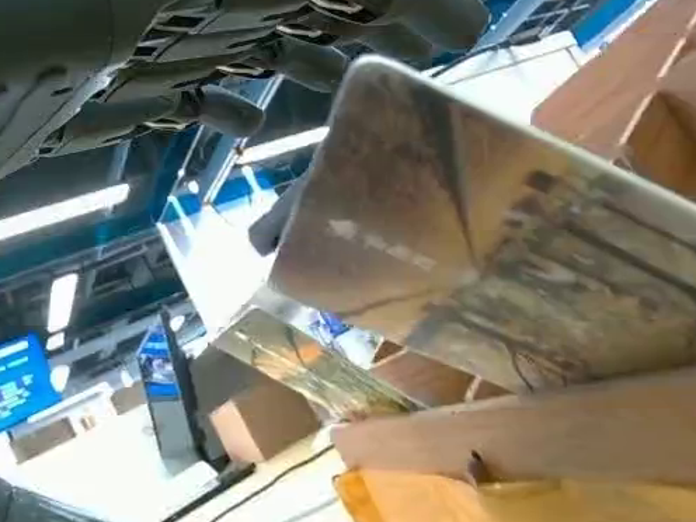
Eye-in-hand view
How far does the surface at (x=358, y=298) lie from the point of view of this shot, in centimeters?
Roughly 9.1 centimeters
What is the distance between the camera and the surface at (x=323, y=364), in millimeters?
Roughly 151 millimeters
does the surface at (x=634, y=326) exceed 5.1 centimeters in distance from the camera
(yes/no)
Yes
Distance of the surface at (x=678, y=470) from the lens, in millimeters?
Roughly 76 millimeters
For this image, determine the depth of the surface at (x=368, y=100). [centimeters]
Roughly 5.6 centimeters
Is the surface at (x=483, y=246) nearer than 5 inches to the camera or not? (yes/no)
Yes
